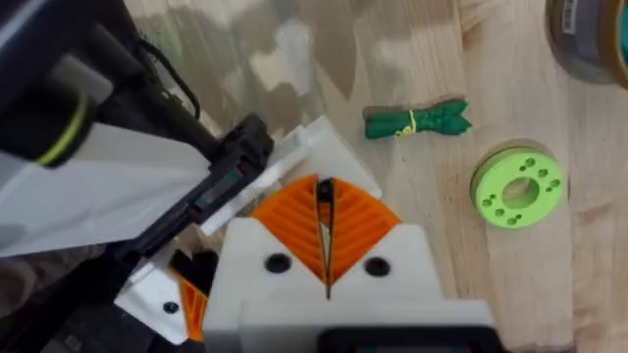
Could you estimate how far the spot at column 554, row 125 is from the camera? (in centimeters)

The spot at column 554, row 125 sits about 36.1 centimeters away.

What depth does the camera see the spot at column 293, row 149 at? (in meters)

The depth is 0.179 meters.

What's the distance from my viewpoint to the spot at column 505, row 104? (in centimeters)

It's roughly 35.4 centimeters from the lens.

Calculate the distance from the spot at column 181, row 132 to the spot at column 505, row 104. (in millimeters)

Approximately 310 millimeters.

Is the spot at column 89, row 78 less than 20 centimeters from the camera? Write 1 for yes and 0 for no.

1

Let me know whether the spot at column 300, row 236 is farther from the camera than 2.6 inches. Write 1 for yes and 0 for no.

1

